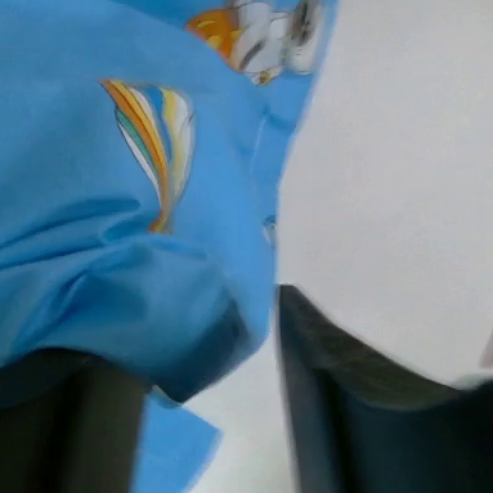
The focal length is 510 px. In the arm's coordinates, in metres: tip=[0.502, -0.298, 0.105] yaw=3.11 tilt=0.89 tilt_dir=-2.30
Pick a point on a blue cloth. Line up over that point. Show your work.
Blue cloth: at (58, 104)
Going straight down, the gripper lands at: (212, 292)
Gap right in the picture ≈ -0.029 m
Gap up in the picture ≈ 0.055 m
Picture right, in the arm's axes = (cos(yaw), sin(yaw)) = (cos(3.11), sin(3.11)) = (-1.000, 0.032)
Picture up, in the arm's axes = (-sin(yaw), cos(yaw)) = (-0.032, -1.000)
Move = gap right × picture right + gap up × picture up = -0.029 × (-1.000, 0.032) + 0.055 × (-0.032, -1.000) = (0.027, -0.056) m
Target = tip + move = (0.502, -0.298) + (0.027, -0.056) = (0.529, -0.354) m
Distance to move = √(0.027² + (-0.056)²) = 0.062 m
Lined up already (within 0.02 m)? 0.062 ≥ 0.02, so no
